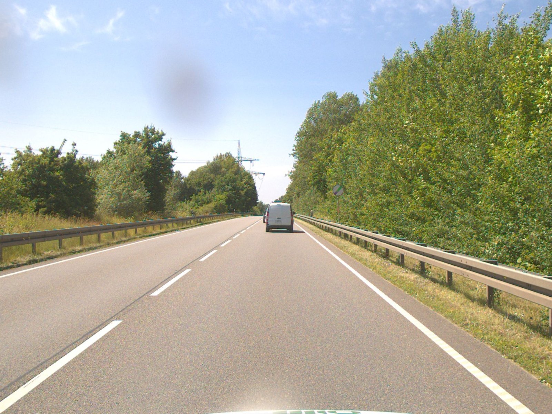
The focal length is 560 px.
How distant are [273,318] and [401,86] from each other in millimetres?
22105

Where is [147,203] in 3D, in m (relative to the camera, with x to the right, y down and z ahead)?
(-10.98, -0.29, 47.79)

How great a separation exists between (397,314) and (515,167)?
20.0ft

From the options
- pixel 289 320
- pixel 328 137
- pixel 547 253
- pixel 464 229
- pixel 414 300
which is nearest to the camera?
pixel 289 320

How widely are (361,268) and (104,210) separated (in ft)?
91.9

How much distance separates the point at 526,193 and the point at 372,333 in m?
6.95

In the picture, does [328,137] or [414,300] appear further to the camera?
[328,137]

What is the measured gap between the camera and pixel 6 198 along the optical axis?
29.5 metres

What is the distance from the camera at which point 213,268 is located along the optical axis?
45.0ft

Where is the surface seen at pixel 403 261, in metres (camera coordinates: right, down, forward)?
(3.34, 1.35, 14.49)

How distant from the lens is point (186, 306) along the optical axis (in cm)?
856

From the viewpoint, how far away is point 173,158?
176ft

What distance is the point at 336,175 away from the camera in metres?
40.5

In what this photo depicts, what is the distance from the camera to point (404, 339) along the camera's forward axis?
6.35 meters

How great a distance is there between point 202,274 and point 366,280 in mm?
3686

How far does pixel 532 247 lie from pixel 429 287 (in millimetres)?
2899

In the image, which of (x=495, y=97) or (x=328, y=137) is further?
(x=328, y=137)

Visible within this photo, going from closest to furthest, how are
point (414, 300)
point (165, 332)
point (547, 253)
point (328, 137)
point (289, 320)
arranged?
1. point (165, 332)
2. point (289, 320)
3. point (414, 300)
4. point (547, 253)
5. point (328, 137)

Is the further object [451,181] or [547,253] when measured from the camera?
[451,181]

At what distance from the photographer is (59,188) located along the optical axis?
33.1 m

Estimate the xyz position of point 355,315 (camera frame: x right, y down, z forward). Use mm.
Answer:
(1129, 1471, 7931)

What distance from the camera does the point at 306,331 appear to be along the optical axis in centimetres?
690

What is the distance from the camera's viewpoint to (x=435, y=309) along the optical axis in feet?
27.5
